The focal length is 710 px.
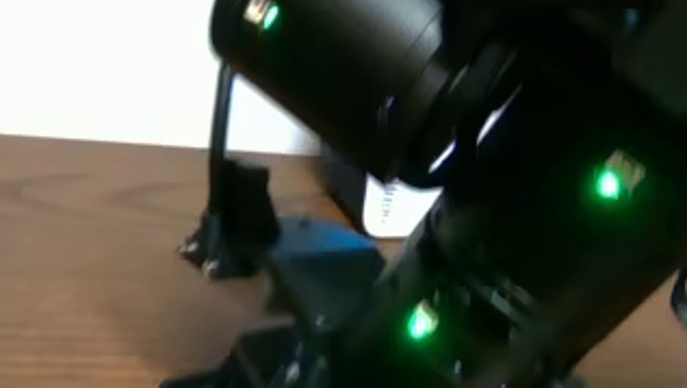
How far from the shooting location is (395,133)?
0.164m

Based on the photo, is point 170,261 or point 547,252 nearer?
point 547,252

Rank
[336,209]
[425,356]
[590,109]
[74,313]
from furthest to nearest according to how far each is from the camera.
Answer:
[336,209], [74,313], [425,356], [590,109]

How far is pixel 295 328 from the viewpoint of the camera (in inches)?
8.62

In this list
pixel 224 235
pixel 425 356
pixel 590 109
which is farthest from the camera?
pixel 224 235

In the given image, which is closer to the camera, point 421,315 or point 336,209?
point 421,315

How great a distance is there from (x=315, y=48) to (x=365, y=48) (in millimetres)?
12

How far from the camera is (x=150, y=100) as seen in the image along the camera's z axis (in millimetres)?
593

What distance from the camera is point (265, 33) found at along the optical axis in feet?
0.559

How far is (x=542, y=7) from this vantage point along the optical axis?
15.0cm

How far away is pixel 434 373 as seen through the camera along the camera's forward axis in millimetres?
181

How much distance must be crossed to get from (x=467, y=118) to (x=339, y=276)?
9.6 cm

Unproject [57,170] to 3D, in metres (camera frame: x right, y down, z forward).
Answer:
(-0.220, -0.018, 0.532)

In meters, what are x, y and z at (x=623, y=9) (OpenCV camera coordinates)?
(0.056, -0.037, 0.149)

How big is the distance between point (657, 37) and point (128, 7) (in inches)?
19.50

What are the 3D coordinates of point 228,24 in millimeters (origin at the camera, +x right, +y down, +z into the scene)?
(-28, -41, 174)

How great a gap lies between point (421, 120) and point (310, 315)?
86 millimetres

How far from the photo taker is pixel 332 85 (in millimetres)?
167

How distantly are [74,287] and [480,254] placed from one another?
0.996 ft

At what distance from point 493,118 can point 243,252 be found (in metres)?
0.107

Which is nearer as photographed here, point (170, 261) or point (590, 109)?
point (590, 109)

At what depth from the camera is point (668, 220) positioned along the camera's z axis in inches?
5.99

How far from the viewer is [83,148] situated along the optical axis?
0.576 m
